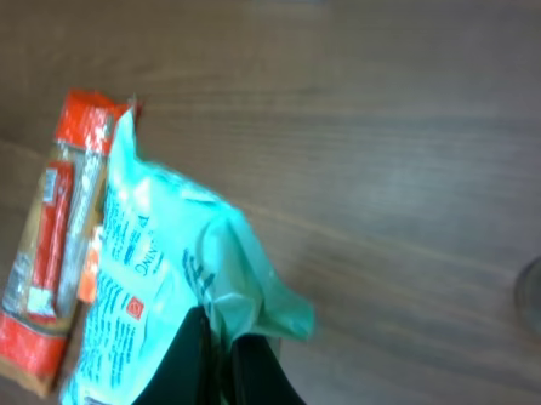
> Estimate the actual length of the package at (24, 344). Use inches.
Measured along its longest side, the package at (24, 344) is about 11.7 inches.
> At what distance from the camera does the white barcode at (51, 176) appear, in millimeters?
The white barcode at (51, 176) appears at a camera distance of 391 millimeters.
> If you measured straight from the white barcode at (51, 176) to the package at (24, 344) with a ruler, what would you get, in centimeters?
A straight line from the white barcode at (51, 176) to the package at (24, 344) would be 16.7 centimeters long.
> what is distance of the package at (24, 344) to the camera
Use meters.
From the lens, the package at (24, 344) is about 0.381 meters away.
